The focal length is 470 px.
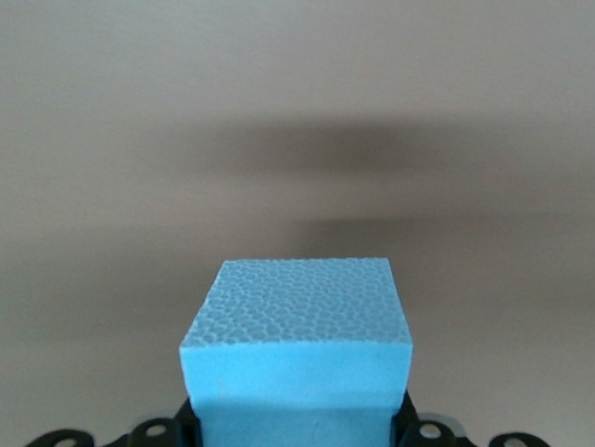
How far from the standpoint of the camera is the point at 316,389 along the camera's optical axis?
0.122 m

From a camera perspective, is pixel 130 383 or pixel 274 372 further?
pixel 130 383

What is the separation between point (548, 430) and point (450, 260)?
0.574ft

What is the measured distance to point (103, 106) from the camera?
0.835 feet

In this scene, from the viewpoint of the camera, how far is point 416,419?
0.398 ft

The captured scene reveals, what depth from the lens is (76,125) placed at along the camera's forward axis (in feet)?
0.845

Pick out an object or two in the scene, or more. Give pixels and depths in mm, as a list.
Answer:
- blue block (297, 338): 121 mm

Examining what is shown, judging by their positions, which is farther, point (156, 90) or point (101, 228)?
point (101, 228)

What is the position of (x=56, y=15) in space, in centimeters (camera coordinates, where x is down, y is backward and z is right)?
(-10.4, -23.8, -12.0)

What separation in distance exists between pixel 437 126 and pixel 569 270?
13.8 centimetres

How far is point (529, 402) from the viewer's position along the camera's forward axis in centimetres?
33.7

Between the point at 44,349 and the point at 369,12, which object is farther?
the point at 44,349

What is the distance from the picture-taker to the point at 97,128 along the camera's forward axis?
259 millimetres

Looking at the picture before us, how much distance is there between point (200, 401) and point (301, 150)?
0.168 metres

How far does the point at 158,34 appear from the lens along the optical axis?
0.242 metres

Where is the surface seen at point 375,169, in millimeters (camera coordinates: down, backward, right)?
(-31, -271, 46)

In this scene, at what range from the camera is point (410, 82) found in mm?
253

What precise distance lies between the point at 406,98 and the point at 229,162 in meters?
0.105
